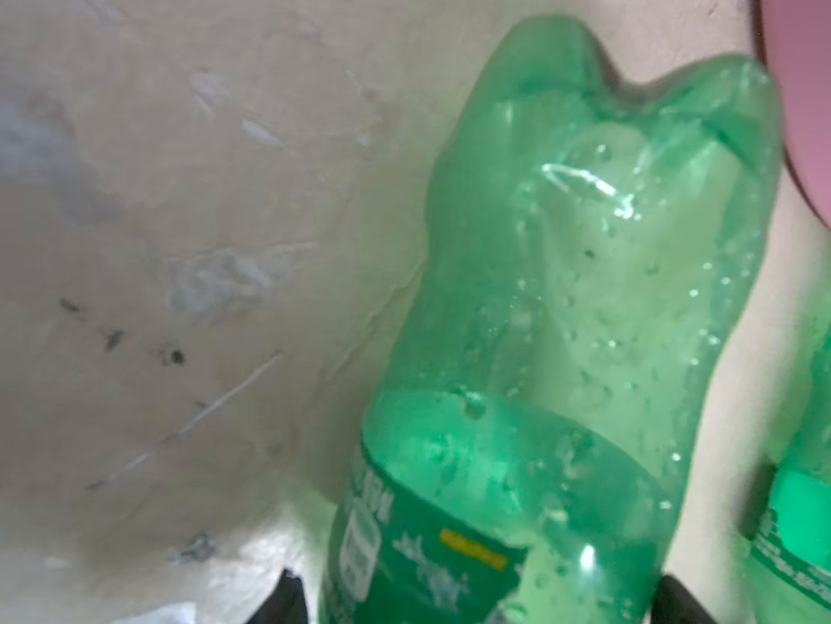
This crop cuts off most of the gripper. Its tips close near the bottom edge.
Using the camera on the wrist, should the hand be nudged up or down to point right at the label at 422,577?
up

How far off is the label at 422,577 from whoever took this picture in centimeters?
7.5 cm

